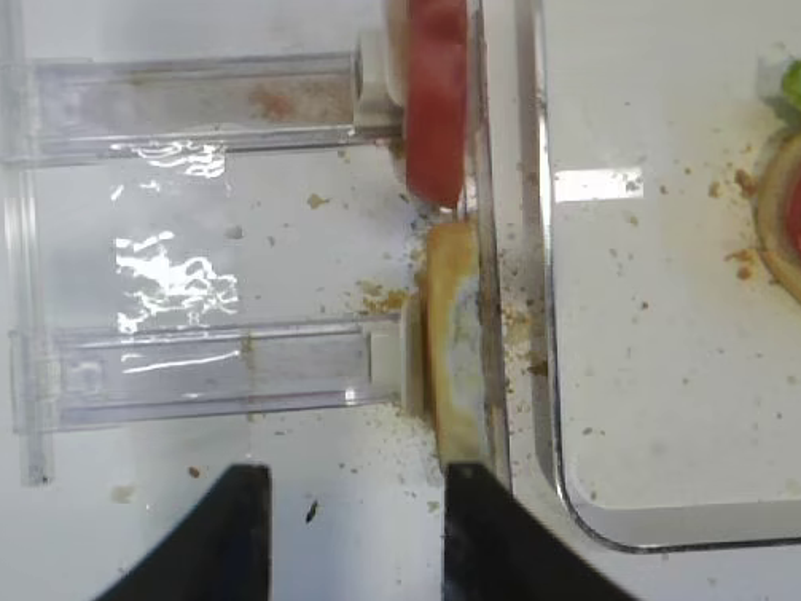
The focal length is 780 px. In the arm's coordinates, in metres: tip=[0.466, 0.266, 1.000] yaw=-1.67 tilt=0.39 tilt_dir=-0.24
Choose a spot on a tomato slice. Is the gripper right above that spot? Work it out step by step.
Tomato slice: pixel (437, 61)
Where the gripper would land: (324, 416)
Offset right in the picture: about 0.032 m
Offset up in the picture: about 0.113 m
Picture right, in the arm's axes = (cos(yaw), sin(yaw)) = (cos(-1.67), sin(-1.67)) = (-0.099, -0.995)
Picture up, in the arm's axes = (-sin(yaw), cos(yaw)) = (0.995, -0.099)
Move = offset right * picture right + offset up * picture up = 0.032 * (-0.099, -0.995) + 0.113 * (0.995, -0.099) = (0.109, -0.043) m
Goal = tip + move = (0.466, 0.266) + (0.109, -0.043) = (0.575, 0.223) m
Distance to move = sqrt(0.109^2 + (-0.043)^2) = 0.117 m
Lined up (within 0.02 m)? 0.117 >= 0.02, so no
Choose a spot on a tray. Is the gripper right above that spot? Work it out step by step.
Tray: pixel (709, 415)
Where the gripper would land: (324, 416)
Offset right in the picture: about 0.150 m
Offset up in the picture: about 0.001 m
Picture right, in the arm's axes = (cos(yaw), sin(yaw)) = (cos(-1.67), sin(-1.67)) = (-0.099, -0.995)
Picture up, in the arm's axes = (-sin(yaw), cos(yaw)) = (0.995, -0.099)
Move = offset right * picture right + offset up * picture up = 0.150 * (-0.099, -0.995) + 0.001 * (0.995, -0.099) = (-0.014, -0.149) m
Goal = tip + move = (0.466, 0.266) + (-0.014, -0.149) = (0.452, 0.117) m
Distance to move = sqrt((-0.014)^2 + (-0.149)^2) = 0.150 m
Lined up (within 0.02 m)? 0.150 >= 0.02, so no
